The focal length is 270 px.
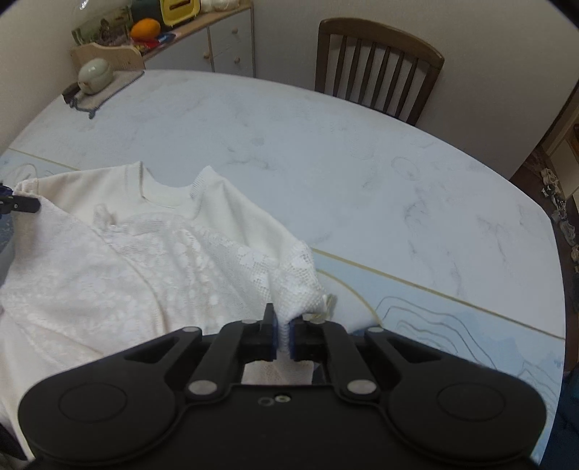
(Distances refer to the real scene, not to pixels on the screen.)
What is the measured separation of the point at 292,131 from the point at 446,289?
30.2 centimetres

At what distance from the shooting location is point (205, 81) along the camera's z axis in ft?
1.454

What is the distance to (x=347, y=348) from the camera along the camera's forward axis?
0.270ft

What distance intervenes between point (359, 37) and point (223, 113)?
79.9 centimetres

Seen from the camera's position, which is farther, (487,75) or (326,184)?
(487,75)

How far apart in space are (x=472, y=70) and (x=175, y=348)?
53.04 inches

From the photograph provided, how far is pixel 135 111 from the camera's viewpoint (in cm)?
39.7

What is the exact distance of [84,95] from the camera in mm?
448

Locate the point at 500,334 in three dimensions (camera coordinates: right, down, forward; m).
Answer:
(0.261, 0.103, 0.250)

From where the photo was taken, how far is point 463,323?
10.10 inches

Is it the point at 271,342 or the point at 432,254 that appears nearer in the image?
the point at 271,342

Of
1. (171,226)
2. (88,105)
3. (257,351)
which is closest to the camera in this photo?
(257,351)

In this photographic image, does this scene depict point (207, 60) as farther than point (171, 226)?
Yes

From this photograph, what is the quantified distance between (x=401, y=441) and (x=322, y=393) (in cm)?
2.4

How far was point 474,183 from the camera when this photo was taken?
1.180ft

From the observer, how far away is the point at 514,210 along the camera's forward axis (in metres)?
0.344

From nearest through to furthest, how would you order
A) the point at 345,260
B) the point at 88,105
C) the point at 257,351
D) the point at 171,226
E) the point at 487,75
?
the point at 257,351 < the point at 171,226 < the point at 345,260 < the point at 88,105 < the point at 487,75

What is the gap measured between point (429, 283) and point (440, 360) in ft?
0.783

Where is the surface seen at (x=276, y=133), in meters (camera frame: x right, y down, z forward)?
(-0.022, -0.172, 0.368)

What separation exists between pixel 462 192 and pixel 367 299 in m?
0.245

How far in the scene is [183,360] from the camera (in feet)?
0.242

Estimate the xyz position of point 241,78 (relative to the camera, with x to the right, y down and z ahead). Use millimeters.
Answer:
(-97, -340, 447)

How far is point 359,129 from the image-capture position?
0.387 meters
